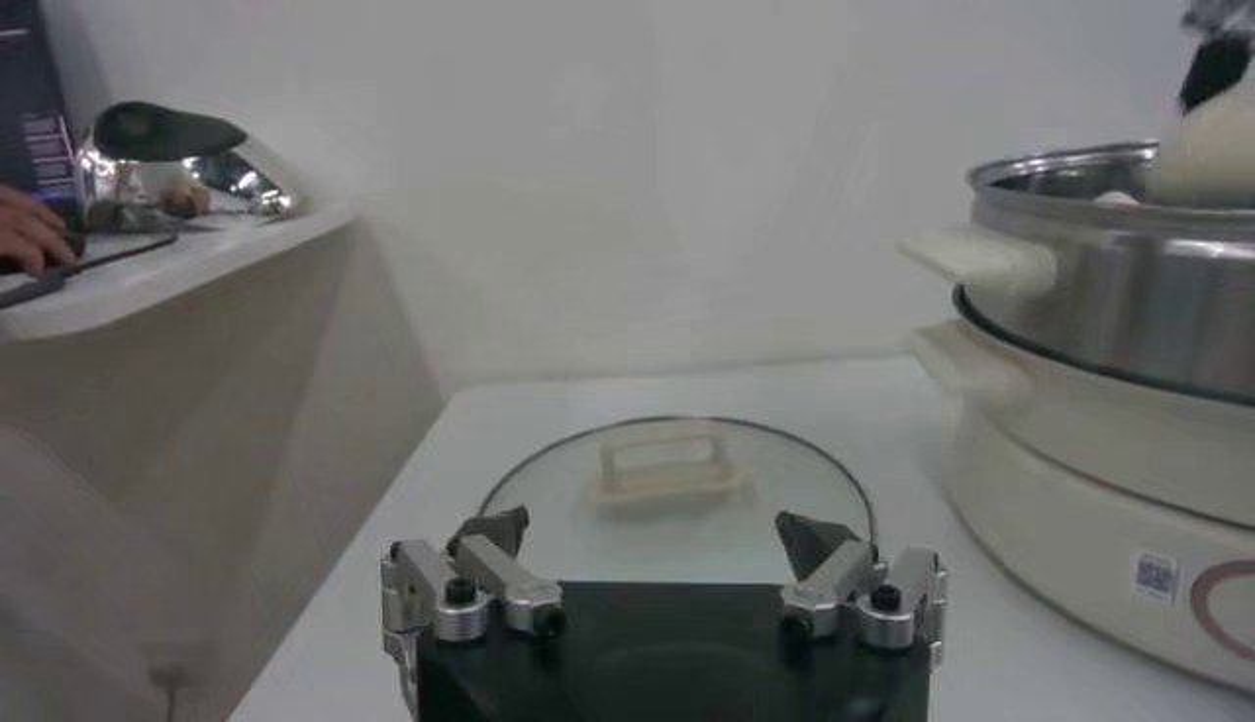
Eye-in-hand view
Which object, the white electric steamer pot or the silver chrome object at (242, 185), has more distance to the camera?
It's the silver chrome object.

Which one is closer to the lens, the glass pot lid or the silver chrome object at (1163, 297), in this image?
The silver chrome object is closest.

